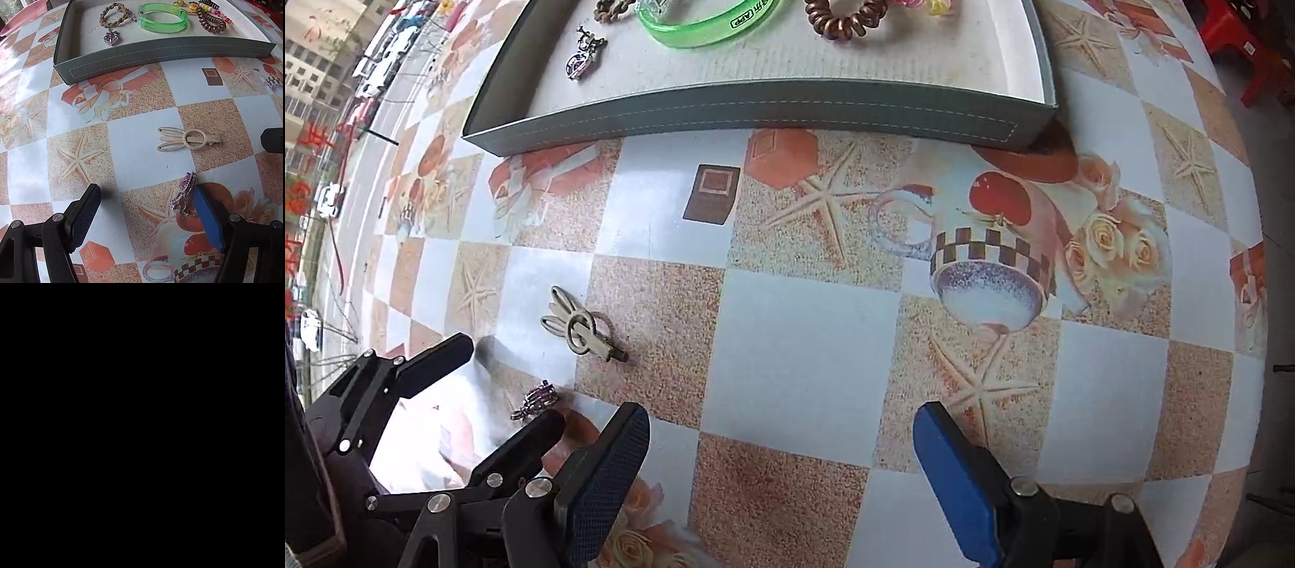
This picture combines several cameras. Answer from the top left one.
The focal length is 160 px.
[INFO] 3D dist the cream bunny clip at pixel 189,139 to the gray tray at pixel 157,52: 9.3 cm
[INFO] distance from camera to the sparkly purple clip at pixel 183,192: 11.6 cm
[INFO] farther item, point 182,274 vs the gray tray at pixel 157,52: the gray tray at pixel 157,52
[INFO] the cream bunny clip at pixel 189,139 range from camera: 12.9 cm
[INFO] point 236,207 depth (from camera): 11.2 cm
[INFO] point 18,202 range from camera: 12.0 cm
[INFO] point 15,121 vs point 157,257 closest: point 157,257
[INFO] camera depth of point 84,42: 17.1 cm
